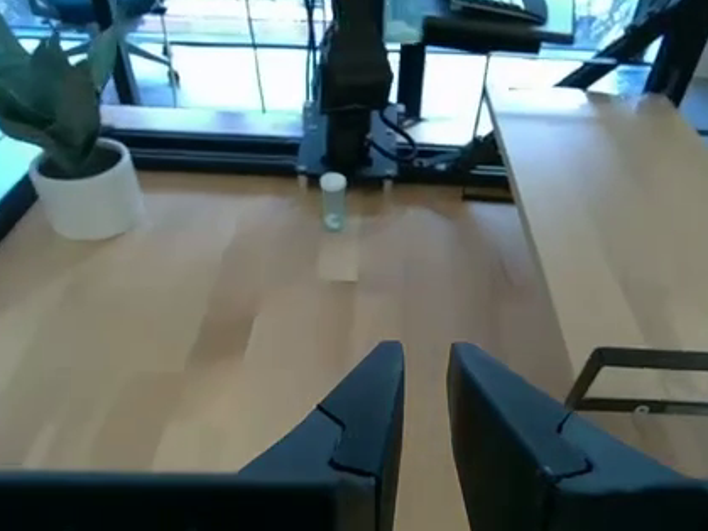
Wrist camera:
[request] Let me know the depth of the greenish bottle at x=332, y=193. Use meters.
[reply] ~0.595 m
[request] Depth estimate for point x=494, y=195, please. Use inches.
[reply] ~27.3 in
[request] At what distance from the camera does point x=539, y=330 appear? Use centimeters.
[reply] ~51.6 cm
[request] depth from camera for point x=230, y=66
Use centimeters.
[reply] ~302.1 cm
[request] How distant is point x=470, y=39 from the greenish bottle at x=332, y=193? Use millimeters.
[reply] ~593 mm
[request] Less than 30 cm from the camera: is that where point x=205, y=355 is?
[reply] No
